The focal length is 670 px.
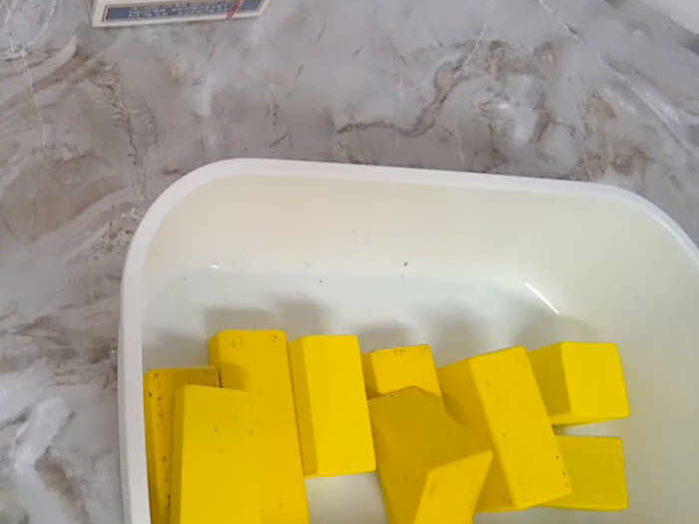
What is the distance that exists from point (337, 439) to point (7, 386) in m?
0.12

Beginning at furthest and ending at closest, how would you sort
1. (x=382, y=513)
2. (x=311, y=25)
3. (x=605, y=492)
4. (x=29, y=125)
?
(x=311, y=25) → (x=605, y=492) → (x=382, y=513) → (x=29, y=125)

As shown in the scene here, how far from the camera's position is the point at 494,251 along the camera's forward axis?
32.7cm

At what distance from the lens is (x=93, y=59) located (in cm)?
28.2

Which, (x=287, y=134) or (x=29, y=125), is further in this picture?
(x=287, y=134)

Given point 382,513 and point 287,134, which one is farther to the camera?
point 287,134

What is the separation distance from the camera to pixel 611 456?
31.6cm

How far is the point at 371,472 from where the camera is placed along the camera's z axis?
0.938ft

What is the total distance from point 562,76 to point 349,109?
136mm

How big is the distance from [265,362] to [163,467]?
5.6 cm

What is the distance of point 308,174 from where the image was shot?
0.792 ft

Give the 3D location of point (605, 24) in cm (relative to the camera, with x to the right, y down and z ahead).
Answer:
(13.2, -12.3, 45.4)

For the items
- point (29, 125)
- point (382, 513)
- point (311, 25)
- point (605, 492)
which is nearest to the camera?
point (29, 125)

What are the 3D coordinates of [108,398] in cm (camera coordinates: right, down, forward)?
(-9.1, 4.9, 24.2)

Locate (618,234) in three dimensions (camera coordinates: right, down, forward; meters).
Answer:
(0.099, -0.009, 0.316)

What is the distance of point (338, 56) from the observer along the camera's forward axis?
35.0 cm

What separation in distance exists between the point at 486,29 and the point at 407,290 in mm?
158

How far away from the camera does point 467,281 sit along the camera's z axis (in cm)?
33.9

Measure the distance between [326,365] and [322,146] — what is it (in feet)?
0.36

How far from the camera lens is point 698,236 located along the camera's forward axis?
1.422 ft

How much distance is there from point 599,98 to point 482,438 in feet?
0.71

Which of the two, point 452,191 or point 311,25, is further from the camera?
point 311,25

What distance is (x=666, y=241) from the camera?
314 mm
